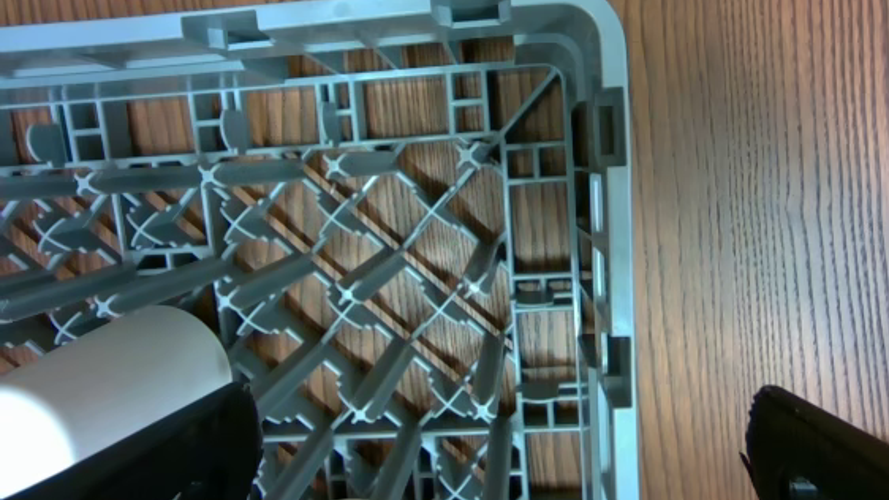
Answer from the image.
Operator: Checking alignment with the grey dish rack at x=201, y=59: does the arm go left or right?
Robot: Left
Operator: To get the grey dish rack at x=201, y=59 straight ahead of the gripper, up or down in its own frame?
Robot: Up
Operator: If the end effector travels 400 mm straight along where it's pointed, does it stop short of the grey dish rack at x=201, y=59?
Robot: No
